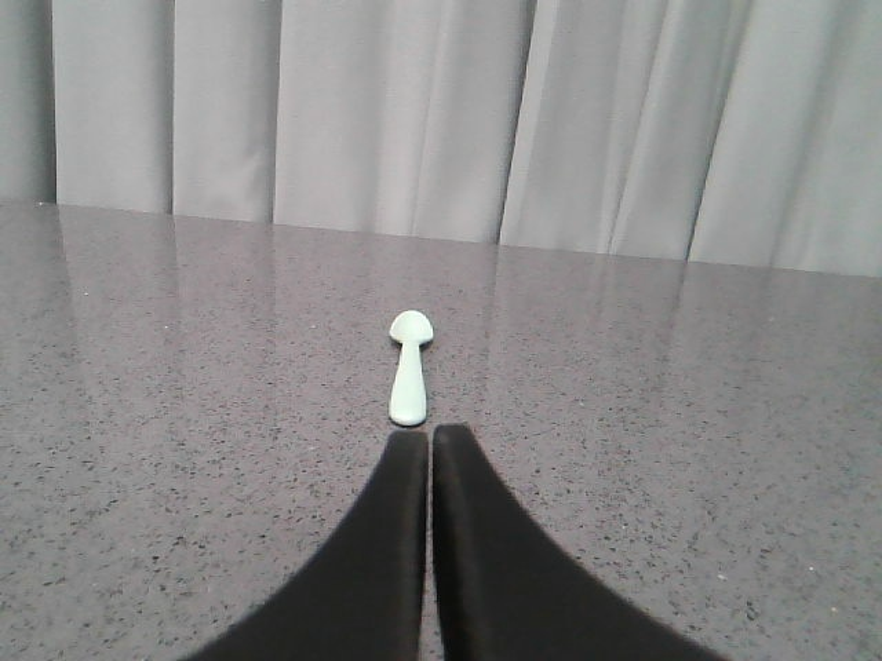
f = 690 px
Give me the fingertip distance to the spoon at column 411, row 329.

38.2 centimetres

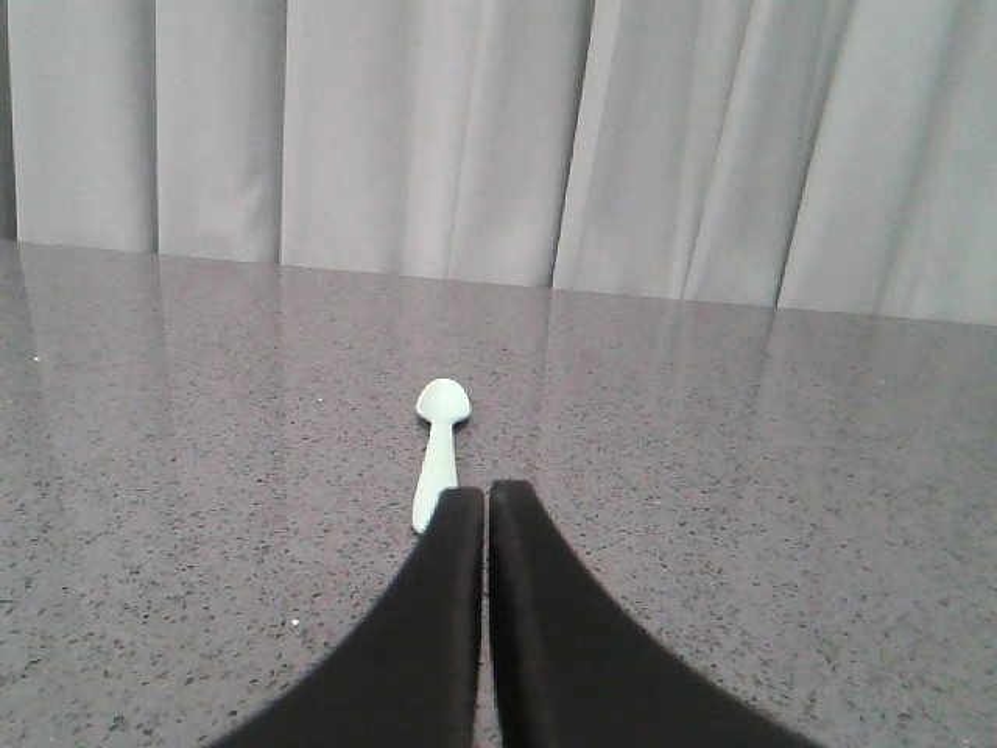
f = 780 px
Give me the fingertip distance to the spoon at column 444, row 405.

33.6 centimetres

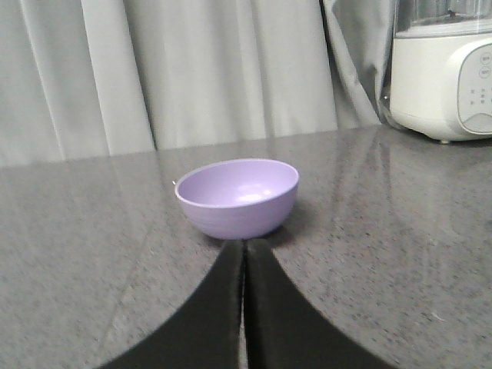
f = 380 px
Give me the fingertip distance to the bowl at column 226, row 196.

34.1 centimetres

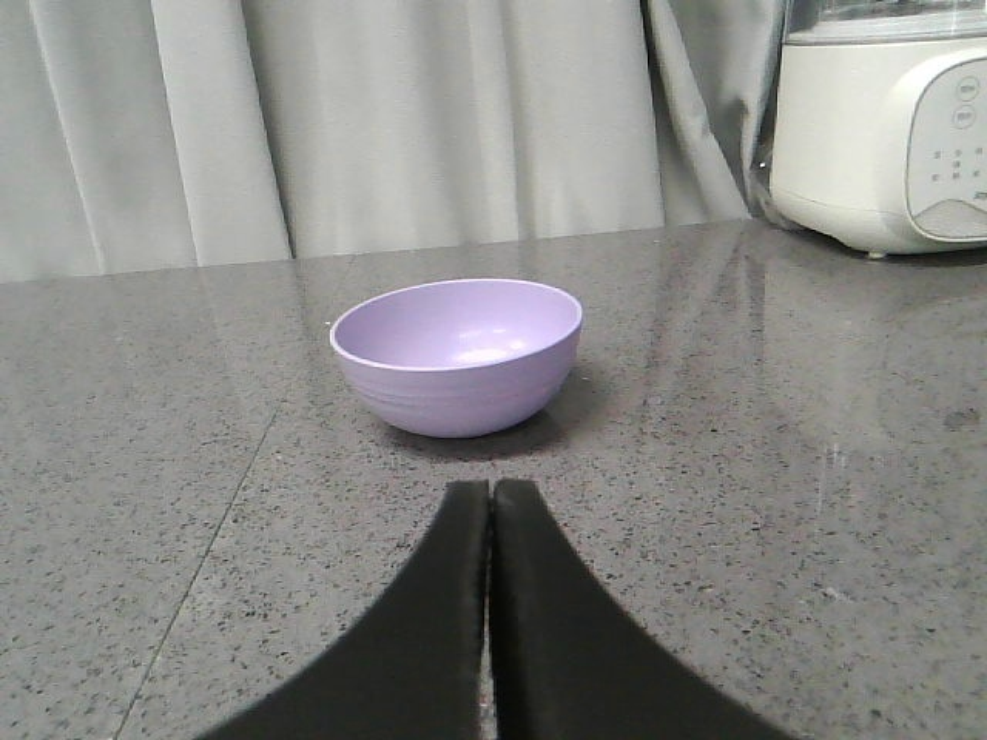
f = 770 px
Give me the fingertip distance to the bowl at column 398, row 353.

33.2 centimetres

